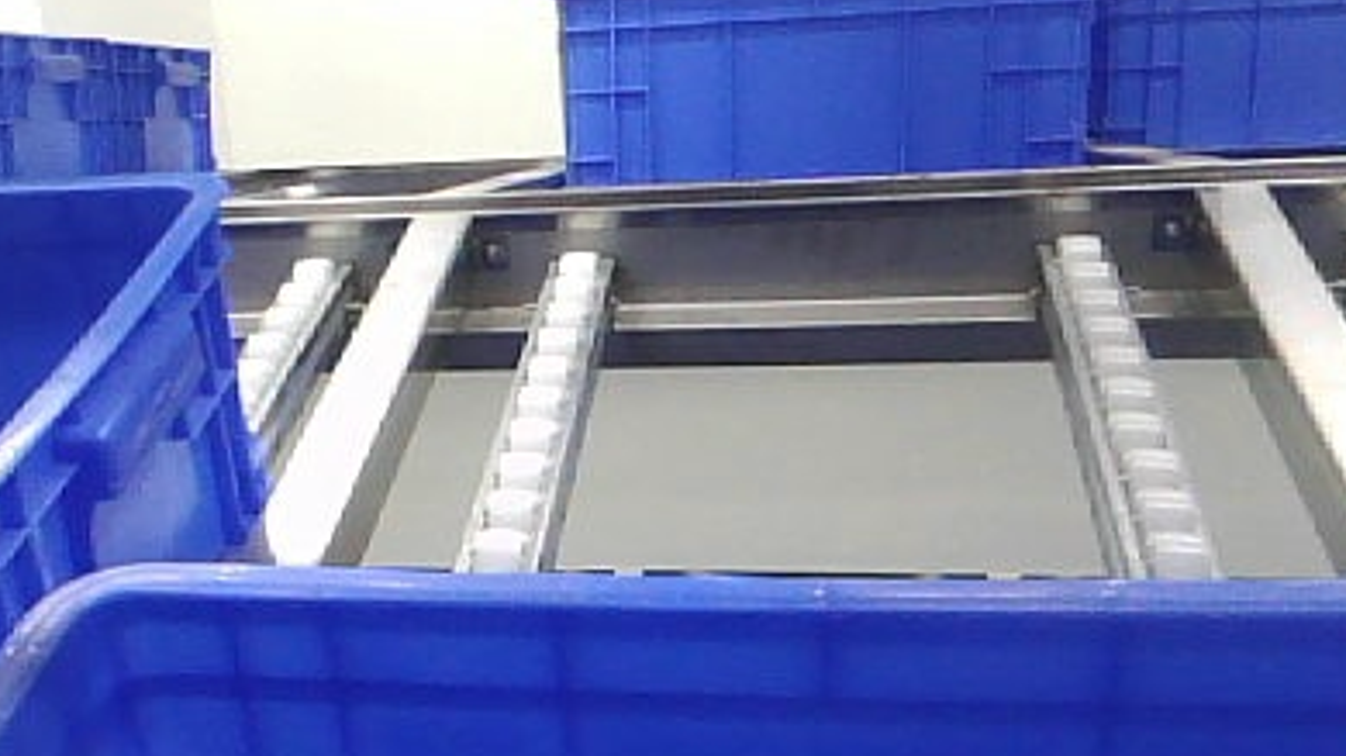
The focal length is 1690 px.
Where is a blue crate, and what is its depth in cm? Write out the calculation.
Position in the image: (888, 74)
Endpoints: (568, 87), (1085, 62)
Size in the image = sqrt((1085 - 568)**2 + (87 - 62)**2) = 518 px
Physical size ~ 38.9 cm
Depth = focal length * physical size / size in the image = 1690 * 38.9 / 518 = 126.9 cm
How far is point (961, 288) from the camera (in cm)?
101.2
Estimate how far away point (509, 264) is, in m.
1.058
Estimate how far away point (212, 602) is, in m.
0.461
